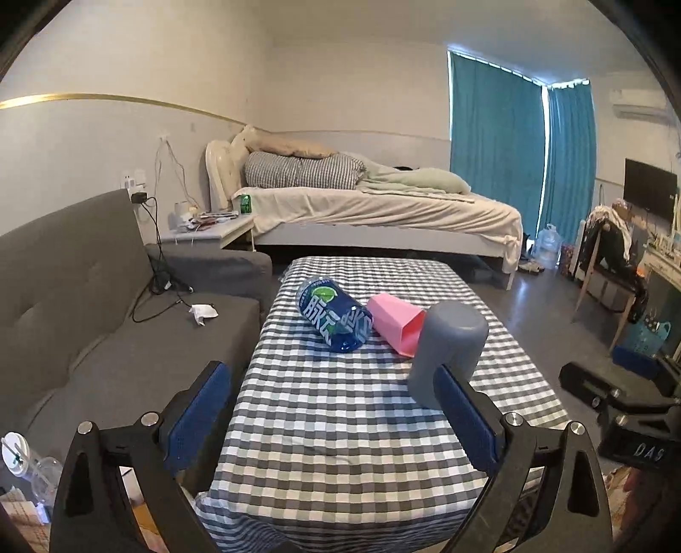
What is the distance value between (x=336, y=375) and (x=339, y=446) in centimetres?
9.9

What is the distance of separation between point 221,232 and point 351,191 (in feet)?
2.830

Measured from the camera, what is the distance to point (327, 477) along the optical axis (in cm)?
18.4

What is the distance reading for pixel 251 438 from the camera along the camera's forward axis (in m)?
0.216

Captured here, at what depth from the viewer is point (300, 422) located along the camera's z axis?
0.780ft

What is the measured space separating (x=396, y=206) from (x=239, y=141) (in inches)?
52.05

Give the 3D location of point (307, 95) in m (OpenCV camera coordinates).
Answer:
(-0.268, -2.263, 2.406)

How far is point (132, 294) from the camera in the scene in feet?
2.521

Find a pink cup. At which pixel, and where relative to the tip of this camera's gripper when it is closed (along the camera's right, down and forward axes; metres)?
(395, 323), offset (0.080, 0.004, 0.184)

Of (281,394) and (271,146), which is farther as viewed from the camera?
(271,146)

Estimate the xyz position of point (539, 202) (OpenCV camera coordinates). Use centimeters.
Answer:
(291.5, -124.2, 263.8)

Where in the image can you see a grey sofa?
[85,306]

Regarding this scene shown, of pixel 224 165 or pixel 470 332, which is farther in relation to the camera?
pixel 224 165

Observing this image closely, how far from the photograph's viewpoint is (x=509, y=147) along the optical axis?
7.915ft

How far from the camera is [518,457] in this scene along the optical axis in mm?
47

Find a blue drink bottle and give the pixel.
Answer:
(334, 314)

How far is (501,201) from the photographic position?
2744mm

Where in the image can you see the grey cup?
(450, 345)

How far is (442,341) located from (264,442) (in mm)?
190

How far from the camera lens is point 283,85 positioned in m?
2.338

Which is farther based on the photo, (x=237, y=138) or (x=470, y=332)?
(x=237, y=138)
